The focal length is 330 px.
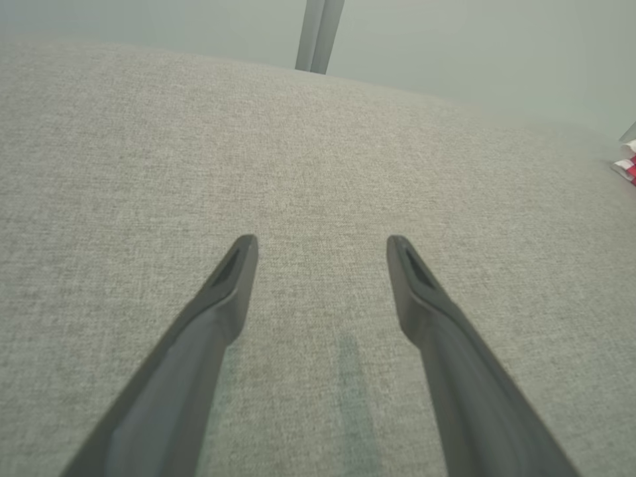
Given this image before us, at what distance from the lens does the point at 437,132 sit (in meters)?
0.28

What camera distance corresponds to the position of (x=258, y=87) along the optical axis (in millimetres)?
253

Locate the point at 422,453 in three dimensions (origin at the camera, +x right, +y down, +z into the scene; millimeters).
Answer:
(36, 75, 113)

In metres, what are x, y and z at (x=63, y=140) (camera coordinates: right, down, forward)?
(-0.131, -0.050, 0.159)

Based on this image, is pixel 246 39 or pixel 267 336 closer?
pixel 267 336

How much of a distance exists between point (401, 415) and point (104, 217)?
14.4cm

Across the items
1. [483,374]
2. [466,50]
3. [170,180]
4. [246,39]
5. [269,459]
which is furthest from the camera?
[466,50]

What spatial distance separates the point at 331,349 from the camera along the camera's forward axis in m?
0.13

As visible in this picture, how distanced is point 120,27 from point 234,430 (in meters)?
0.65

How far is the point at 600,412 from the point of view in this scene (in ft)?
0.46

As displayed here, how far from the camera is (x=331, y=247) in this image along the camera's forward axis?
158 millimetres

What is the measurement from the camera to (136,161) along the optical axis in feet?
0.54

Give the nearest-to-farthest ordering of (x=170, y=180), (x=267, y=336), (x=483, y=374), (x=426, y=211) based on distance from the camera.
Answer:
(x=483, y=374) → (x=267, y=336) → (x=170, y=180) → (x=426, y=211)

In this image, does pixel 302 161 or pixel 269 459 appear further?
pixel 302 161

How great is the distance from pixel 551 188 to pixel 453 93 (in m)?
0.59

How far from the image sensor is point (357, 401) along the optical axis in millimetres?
118

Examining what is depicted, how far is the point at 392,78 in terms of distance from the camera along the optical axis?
70.3cm

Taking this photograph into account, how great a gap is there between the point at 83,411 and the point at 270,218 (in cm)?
10.2

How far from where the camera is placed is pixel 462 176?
23.5cm

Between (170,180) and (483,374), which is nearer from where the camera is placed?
(483,374)

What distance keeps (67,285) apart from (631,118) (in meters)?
1.22

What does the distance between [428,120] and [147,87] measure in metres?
0.23

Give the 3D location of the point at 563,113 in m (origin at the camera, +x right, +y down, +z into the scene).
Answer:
(0.630, -0.320, 0.810)
